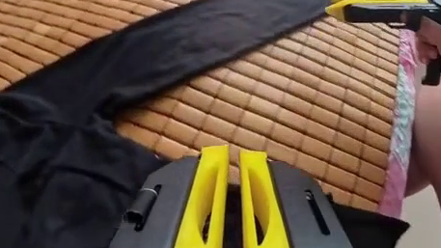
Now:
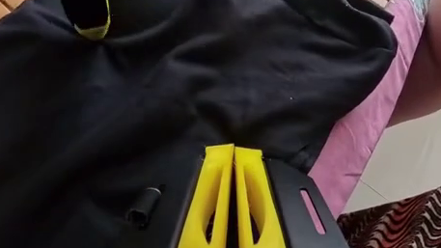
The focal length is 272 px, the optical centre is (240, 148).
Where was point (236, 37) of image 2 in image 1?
out of view
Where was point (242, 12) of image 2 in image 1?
out of view
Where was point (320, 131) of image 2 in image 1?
out of view
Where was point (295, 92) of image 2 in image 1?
out of view
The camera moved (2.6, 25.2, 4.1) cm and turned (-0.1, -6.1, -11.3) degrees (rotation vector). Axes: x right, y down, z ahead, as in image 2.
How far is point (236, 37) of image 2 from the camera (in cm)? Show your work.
Same point in image 1: out of view, so can't triangulate
Depth by eye: about 20.5 cm
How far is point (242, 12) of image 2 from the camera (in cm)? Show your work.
Same point in image 1: out of view, so can't triangulate
Depth by eye: about 21.4 cm
